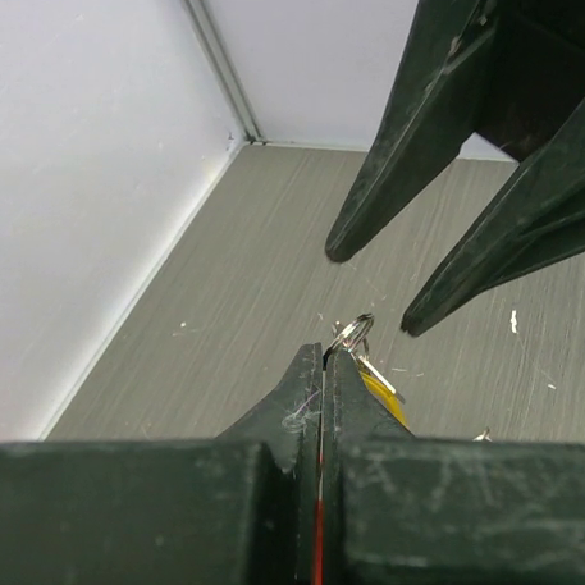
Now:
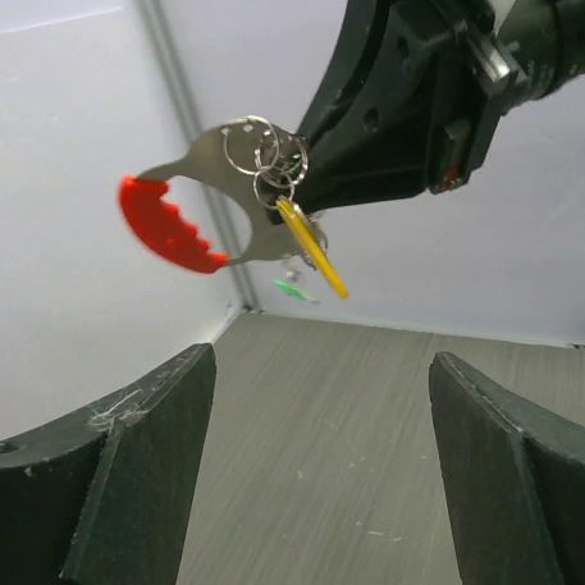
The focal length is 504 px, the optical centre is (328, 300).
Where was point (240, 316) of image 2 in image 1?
[242, 150]
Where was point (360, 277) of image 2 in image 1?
[373, 96]
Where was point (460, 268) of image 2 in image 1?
hidden
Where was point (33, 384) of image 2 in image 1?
[37, 245]
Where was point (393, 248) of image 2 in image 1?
hidden
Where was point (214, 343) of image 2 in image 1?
[219, 182]
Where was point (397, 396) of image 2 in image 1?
[417, 230]
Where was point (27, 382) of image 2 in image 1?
[30, 243]
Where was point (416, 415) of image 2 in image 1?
[438, 250]
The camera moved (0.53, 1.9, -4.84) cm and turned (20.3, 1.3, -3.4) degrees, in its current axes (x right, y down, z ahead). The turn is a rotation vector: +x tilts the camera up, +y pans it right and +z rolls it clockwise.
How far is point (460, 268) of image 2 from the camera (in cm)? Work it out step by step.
In image 1: hidden, so can't triangulate
Depth: about 84.1 cm
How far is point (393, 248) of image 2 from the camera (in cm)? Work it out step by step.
In image 1: hidden, so can't triangulate
Depth: about 87.3 cm
